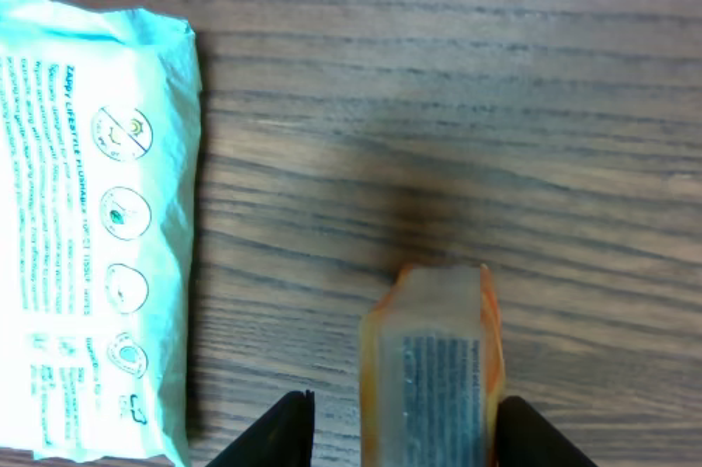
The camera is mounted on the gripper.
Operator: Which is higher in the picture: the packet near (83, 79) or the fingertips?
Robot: In the picture, the packet near (83, 79) appears higher than the fingertips.
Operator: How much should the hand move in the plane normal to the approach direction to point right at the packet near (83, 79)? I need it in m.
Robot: It's 0.073 metres left and 0.064 metres up.
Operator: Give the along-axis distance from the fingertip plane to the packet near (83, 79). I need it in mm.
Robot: Estimated 36 millimetres.
